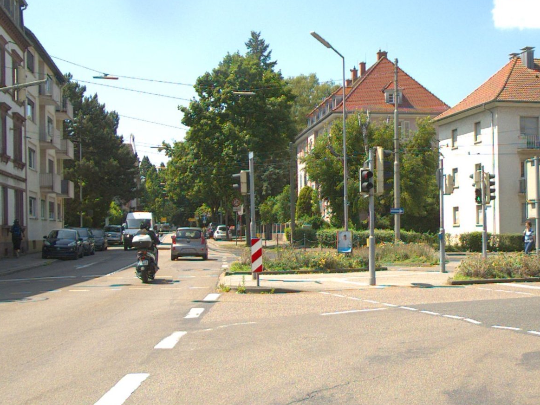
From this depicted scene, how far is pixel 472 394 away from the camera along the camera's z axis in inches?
263

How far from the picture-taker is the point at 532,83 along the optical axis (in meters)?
53.8

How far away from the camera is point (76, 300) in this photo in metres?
16.0

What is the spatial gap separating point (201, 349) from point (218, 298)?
6292 millimetres

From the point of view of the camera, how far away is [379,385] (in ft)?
23.3

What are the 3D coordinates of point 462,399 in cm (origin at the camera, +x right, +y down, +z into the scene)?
(170, 166, 648)

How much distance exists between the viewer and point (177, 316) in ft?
41.2

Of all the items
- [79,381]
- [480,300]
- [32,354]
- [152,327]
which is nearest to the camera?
[79,381]

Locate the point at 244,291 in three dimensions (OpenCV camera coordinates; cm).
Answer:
(-57, 193, 1706)

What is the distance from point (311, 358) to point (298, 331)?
7.33 feet

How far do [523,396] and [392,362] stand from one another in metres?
1.89

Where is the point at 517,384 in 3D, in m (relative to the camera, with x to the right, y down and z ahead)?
(2.41, 1.70, 7.11)

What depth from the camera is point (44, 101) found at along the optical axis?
4910 centimetres

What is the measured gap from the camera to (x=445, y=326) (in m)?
11.2

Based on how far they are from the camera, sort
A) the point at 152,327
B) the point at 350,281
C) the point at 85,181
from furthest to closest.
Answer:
the point at 85,181, the point at 350,281, the point at 152,327

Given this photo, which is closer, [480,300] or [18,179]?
[480,300]

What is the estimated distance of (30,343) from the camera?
32.6 feet

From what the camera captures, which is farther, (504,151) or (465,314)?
(504,151)

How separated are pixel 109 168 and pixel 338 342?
58548mm

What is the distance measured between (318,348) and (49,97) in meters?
42.8

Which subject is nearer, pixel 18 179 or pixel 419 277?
pixel 419 277

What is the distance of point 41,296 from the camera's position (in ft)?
56.7

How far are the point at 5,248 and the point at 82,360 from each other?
3115 cm
